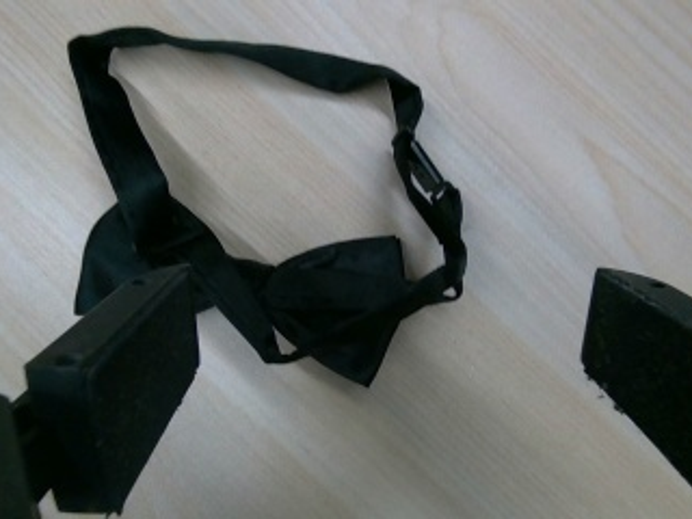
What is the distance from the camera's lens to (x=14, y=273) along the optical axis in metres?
0.15

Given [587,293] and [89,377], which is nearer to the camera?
[89,377]

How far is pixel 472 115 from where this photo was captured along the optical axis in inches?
6.52

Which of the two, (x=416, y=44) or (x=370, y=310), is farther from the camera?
(x=416, y=44)

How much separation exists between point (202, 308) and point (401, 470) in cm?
8.4

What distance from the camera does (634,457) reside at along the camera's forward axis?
16.2 centimetres

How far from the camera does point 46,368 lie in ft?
0.20

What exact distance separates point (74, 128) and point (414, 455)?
156 mm

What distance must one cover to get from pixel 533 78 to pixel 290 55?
0.284 ft

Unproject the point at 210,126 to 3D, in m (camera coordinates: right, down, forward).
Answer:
(-0.046, -0.045, 0.159)

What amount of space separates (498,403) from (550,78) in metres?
0.12

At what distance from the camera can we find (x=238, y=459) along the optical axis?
0.496 ft

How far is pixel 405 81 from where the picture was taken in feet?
0.51

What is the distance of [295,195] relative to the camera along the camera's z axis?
6.27 inches

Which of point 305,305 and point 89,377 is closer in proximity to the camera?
point 89,377

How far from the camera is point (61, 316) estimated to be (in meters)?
0.15

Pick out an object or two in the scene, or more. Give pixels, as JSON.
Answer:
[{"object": "black bow tie", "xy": [334, 295]}]

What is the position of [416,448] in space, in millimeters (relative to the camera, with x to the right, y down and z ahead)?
(23, 63, 156)
